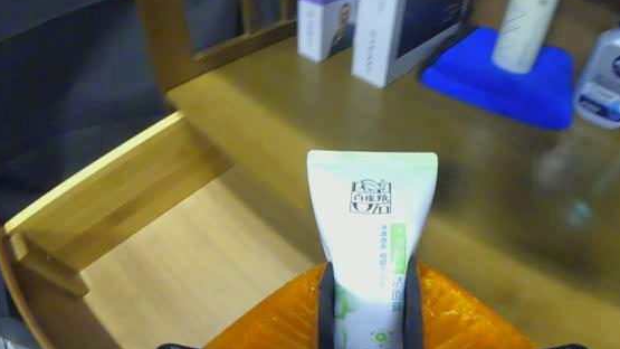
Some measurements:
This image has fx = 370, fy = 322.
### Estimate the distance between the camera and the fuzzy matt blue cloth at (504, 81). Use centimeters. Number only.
26.6

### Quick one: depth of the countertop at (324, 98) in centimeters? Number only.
29.6

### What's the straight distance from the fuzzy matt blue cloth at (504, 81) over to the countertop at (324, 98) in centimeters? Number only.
15.4

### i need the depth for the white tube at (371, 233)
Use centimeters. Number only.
13.6

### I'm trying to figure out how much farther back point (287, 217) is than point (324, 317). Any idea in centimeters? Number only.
24.2

